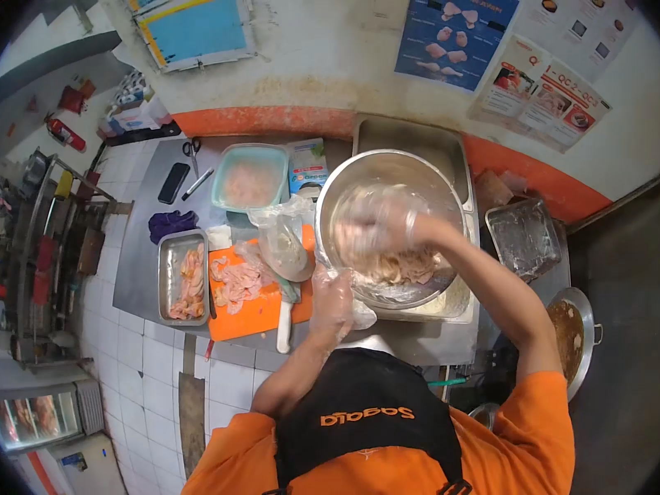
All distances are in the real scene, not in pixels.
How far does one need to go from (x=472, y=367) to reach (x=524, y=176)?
0.737 metres

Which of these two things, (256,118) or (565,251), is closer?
(256,118)

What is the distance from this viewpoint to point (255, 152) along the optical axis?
662 millimetres

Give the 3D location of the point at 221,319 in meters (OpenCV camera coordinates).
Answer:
(-0.294, 0.195, 0.622)

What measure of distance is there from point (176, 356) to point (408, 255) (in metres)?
1.719

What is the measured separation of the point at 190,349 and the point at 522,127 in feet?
6.646

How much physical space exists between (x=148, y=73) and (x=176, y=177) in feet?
1.263

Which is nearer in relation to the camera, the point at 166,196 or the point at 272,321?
the point at 272,321

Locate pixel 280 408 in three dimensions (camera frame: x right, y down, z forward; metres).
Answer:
(-0.089, 0.281, 0.372)

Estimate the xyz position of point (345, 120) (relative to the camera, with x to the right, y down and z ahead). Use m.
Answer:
(0.043, -0.364, 0.658)

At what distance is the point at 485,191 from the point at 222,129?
2.994 ft

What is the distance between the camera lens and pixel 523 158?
0.662 metres

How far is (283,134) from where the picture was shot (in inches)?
30.33

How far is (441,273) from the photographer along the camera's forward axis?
15.91 inches

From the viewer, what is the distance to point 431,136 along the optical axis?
2.076 ft

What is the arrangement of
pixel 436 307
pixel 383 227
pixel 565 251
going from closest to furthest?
pixel 383 227 → pixel 436 307 → pixel 565 251

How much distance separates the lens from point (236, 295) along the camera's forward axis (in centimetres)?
62.7

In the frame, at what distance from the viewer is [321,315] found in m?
0.330

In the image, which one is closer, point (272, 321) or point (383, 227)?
point (383, 227)

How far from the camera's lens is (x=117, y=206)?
1694 mm

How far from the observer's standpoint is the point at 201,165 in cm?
74.1

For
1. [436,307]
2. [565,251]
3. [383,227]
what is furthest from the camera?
[565,251]

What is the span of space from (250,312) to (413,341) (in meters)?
0.436
